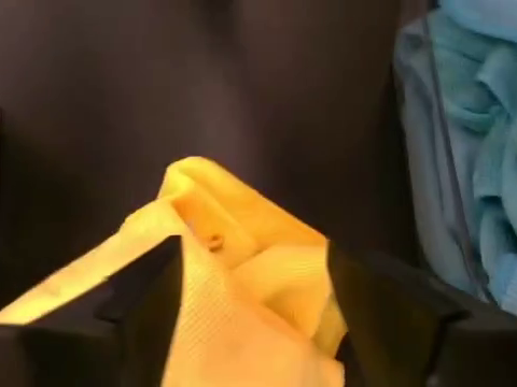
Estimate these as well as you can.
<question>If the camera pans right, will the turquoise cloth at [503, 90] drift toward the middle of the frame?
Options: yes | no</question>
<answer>yes</answer>
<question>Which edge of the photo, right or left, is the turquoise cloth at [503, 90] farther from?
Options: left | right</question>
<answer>left</answer>
